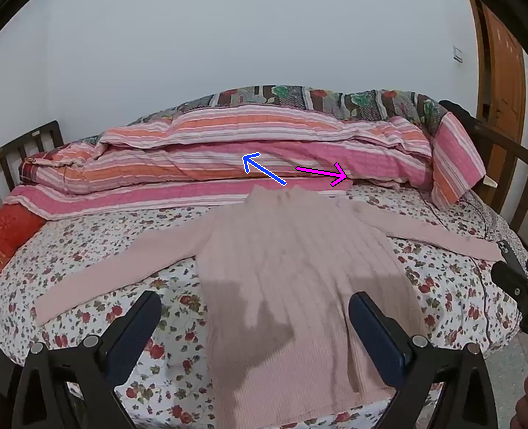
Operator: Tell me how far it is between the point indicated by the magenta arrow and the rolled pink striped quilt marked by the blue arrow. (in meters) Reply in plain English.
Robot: The estimated distance from the rolled pink striped quilt marked by the blue arrow to the point indicated by the magenta arrow is 0.308 m.
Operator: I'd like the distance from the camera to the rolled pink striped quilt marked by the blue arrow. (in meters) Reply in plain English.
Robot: The camera's distance to the rolled pink striped quilt marked by the blue arrow comes out to 0.594 m.
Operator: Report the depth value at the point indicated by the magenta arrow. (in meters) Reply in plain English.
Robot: The point indicated by the magenta arrow lies at roughly 0.652 m from the camera.
